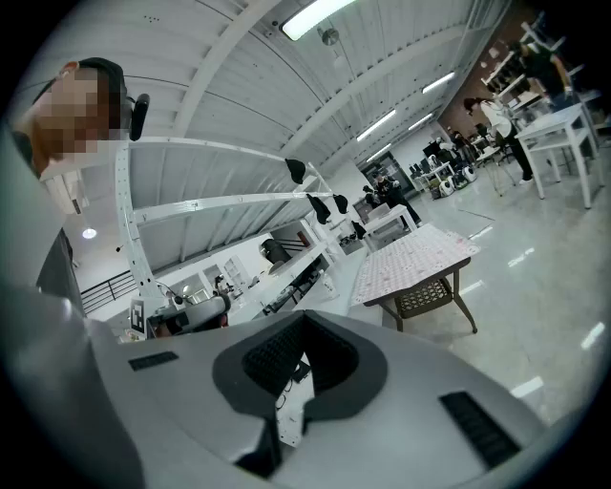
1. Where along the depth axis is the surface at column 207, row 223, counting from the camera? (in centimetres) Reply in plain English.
The depth of the surface at column 207, row 223 is 67.7 centimetres.
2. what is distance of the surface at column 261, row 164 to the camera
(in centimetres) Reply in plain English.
Relative to the camera, the surface at column 261, row 164 sits at a depth of 115.6 centimetres.
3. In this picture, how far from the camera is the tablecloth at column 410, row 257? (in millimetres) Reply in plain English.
The depth of the tablecloth at column 410, row 257 is 786 millimetres.
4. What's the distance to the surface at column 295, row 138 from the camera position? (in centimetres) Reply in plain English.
Measured from the camera, the surface at column 295, row 138 is 239.4 centimetres away.
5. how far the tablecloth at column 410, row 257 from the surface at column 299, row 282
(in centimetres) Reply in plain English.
The direct distance between the tablecloth at column 410, row 257 and the surface at column 299, row 282 works out to 161.4 centimetres.
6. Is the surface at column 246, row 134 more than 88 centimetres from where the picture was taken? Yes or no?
yes
